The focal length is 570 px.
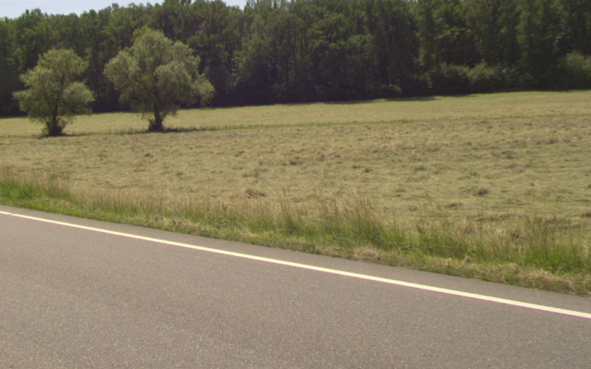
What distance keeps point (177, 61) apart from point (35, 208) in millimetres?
68464

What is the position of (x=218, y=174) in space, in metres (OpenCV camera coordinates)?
(-4.04, -0.48, 29.86)

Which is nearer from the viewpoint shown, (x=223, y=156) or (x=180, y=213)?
(x=180, y=213)

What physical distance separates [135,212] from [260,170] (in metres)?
17.8

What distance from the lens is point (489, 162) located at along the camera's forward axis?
100 ft

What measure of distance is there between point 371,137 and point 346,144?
255 inches

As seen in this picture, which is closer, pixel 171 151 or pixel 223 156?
pixel 223 156

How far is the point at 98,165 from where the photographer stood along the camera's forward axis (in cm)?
3856

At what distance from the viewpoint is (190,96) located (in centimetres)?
7561

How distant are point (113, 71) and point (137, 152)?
3197 centimetres

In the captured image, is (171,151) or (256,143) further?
(256,143)

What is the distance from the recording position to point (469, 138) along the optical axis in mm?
47627

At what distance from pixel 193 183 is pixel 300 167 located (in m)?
7.48

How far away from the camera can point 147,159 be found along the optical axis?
133ft

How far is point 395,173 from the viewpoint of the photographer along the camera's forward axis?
26.9 meters

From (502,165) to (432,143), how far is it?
1542cm

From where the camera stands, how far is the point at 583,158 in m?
29.4

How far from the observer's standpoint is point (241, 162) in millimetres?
34853

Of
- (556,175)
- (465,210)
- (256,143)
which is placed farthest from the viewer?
(256,143)

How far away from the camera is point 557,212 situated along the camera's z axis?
1552cm

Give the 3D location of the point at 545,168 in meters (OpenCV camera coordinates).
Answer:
(10.27, -0.73, 25.76)

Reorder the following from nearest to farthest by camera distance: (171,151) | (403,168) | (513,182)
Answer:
(513,182), (403,168), (171,151)

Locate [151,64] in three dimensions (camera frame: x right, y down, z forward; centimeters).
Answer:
(-1928, -1560, 7450)
